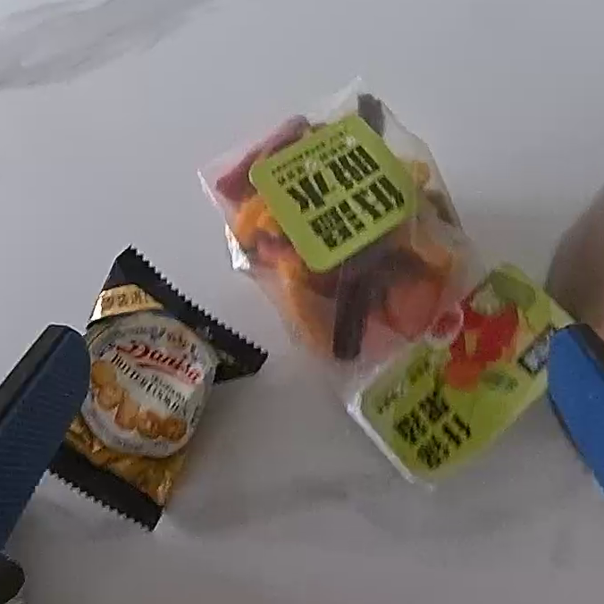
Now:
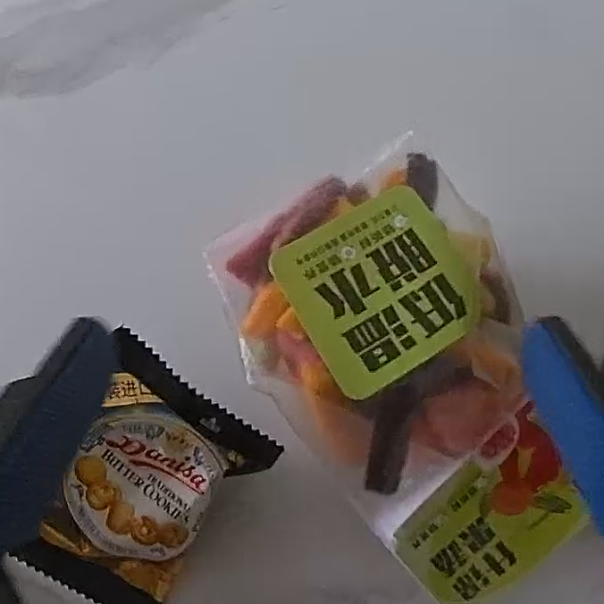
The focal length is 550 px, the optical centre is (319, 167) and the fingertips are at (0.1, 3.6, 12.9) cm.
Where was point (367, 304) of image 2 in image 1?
[326, 200]
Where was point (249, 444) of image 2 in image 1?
[238, 349]
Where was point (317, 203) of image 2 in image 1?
[286, 134]
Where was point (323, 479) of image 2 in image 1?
[302, 369]
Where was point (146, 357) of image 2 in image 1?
[149, 274]
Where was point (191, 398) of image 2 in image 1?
[188, 310]
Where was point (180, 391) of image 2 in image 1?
[178, 303]
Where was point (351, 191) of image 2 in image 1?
[314, 126]
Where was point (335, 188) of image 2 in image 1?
[300, 123]
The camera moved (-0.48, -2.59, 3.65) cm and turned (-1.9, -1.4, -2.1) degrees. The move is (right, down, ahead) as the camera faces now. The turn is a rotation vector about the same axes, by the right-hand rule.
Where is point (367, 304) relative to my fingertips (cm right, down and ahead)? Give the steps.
Same point in image 1: (326, 200)
Lens distortion: small
Without the rotation = (326, 200) rotated by (1.9, 1.4, 2.1) degrees = (339, 182)
Shift in y = 182 - 304 = -122 px
Pixels from centre = 182 - 167 = 15 px
Depth = (focal length * move down - pixels from centre * move ahead) / shift = (550 * (-2.59) - 15 * 3.65) / (-122) = (-1424.5 - 54.75) / (-122) = -1479.25 / (-122) = 12.1 cm
Right of the camera = (x - centre x) * depth / focal length = (367 - 319) * 12.1 / 550 = 1.1 cm
Down from the camera = (y - centre y) * depth / focal length = (304 - 167) * 12.1 / 550 = 3.0 cm
From the fingertips = (right, down, depth) - fingertips = (1.1, 3.0, 12.1) - (0.1, 3.6, 12.9) = (1.0, -0.6, -0.8) cm
Between the fingers? yes
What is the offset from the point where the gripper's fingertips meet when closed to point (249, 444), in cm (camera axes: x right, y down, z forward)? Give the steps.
Same point in image 1: (238, 349)
Lens distortion: too large to triangulate
Depth by eye: about 14.4 cm
Right of the camera: about -2.0 cm
Down from the camera: about 8.0 cm
From the fingertips = (right, down, depth) - fingertips = (-2.0, 8.0, 14.4) - (0.1, 3.6, 12.9) = (-2.1, 4.4, 1.5) cm
Between the fingers? no
